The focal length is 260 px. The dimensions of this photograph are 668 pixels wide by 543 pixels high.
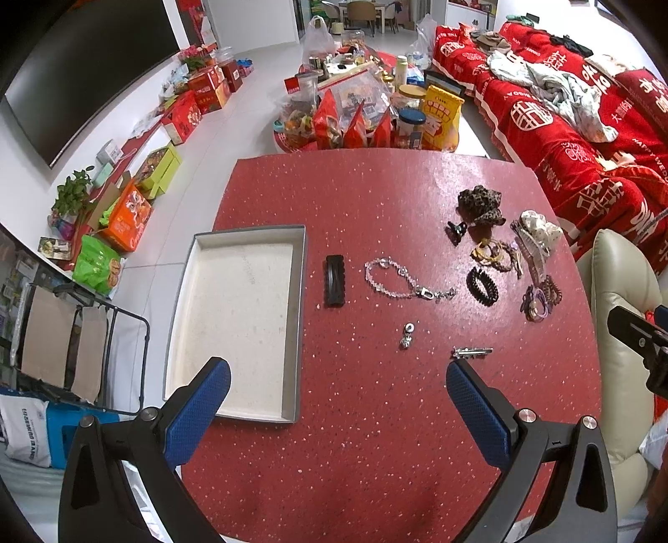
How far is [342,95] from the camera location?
2.533ft

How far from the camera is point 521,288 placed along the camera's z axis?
36.1cm

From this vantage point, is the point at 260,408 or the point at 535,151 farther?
the point at 535,151

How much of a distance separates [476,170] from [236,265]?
54.4 cm

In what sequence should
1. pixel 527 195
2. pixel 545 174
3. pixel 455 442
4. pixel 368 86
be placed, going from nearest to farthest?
pixel 455 442 < pixel 527 195 < pixel 368 86 < pixel 545 174

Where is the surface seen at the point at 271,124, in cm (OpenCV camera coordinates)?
(-47.3, -116.7, 155.8)

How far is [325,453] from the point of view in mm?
288

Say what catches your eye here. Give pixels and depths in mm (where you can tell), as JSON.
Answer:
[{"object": "small silver charm", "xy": [407, 335], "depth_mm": 346}, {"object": "black hair clip", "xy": [335, 281], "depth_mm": 383}, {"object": "crystal bracelet", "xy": [400, 284]}, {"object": "empty grey tray", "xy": [183, 317], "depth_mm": 369}, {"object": "red speckled table", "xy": [375, 200], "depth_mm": 453}]

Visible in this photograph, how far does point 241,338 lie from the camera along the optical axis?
357 millimetres

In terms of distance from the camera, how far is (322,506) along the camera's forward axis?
10.02 inches

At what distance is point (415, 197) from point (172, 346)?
495 mm

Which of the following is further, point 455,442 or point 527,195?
point 527,195

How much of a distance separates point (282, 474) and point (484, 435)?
315mm

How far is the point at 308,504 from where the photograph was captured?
256 mm

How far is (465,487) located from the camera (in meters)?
0.247

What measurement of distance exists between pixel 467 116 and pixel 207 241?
80.54 inches

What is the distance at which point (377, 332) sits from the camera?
0.353m

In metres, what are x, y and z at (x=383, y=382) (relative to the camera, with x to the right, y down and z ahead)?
(0.063, 0.130, 0.324)
